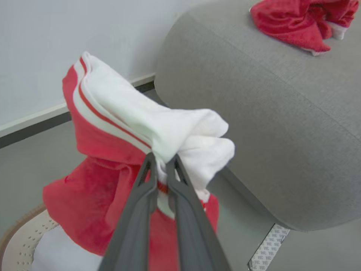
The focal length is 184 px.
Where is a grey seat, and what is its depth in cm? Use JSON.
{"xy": [278, 113], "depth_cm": 32.0}
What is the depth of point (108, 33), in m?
0.47
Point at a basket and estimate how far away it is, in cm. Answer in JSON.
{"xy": [19, 241], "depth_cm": 29.0}
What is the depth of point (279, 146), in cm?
33.2
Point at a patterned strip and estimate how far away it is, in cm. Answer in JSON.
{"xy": [266, 248], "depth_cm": 47.5}
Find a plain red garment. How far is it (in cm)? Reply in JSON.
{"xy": [297, 20], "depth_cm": 32.0}
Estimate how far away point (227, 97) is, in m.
0.38
